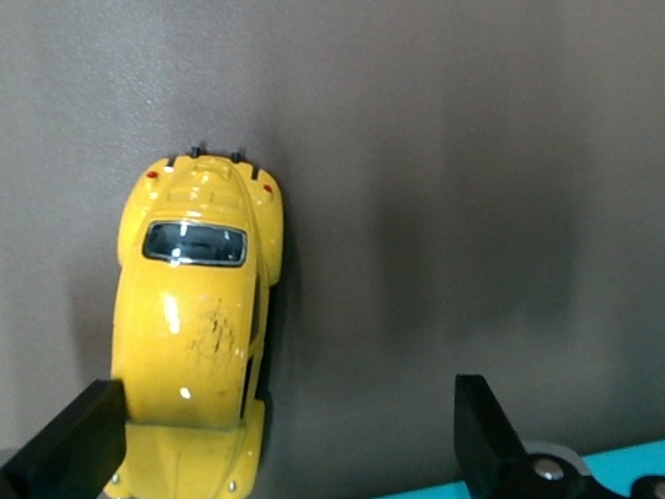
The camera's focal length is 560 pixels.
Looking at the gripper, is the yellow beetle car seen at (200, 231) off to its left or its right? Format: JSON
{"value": "left"}
